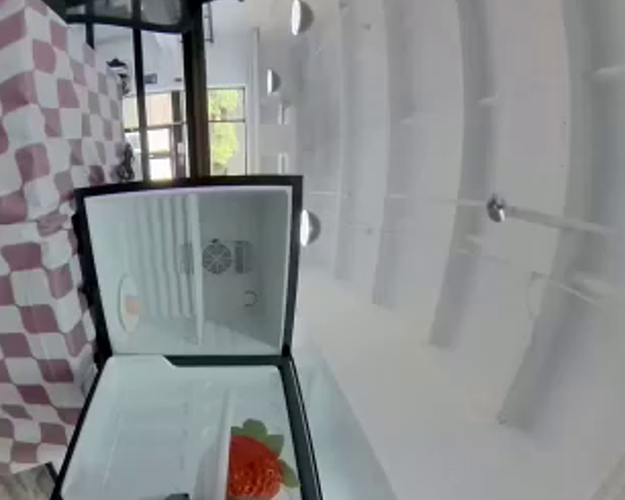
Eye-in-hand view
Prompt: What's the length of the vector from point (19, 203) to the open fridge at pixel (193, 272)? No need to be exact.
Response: Around 19 inches

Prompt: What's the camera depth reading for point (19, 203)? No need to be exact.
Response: Around 16 inches

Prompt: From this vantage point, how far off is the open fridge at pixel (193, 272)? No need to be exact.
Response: Around 32 inches

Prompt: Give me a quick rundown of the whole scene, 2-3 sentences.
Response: The view is turned sideways, with an open fridge on the lower left holding a plate on a shelf and a red strawberry-like item in the door. A pink and white checkered surface runs down the left side. The right side is mostly a pale ceiling with beams and light fixtures, and there's a bright window toward the top left.

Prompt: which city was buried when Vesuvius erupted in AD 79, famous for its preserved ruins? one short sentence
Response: Pompeii was buried by the eruption of Vesuvius in AD 79.

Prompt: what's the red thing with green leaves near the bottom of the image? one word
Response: Strawberry

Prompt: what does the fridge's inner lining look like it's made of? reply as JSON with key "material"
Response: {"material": "plastic"}

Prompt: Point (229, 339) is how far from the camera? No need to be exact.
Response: Around 29 inches

